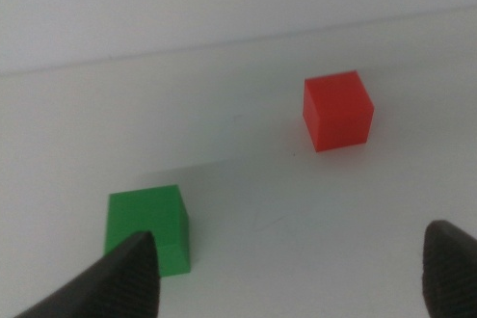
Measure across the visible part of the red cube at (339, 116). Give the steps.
Actual size: about 7.0 cm
Edge pixels: (331, 75), (345, 147)
Size in pixels = sqrt((345 - 331)^2 + (147 - 75)^2) = 73 px
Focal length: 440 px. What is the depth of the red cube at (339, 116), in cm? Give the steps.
Depth = focal length * actual size / size in pixels = 440 * 7.0 / 73 = 42.2 cm
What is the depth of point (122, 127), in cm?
45.0
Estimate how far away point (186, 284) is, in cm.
34.5
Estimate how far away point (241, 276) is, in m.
0.349
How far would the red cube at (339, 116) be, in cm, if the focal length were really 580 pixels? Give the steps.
Depth = focal length * actual size / size in pixels = 580 * 7.0 / 73 = 55.6 cm
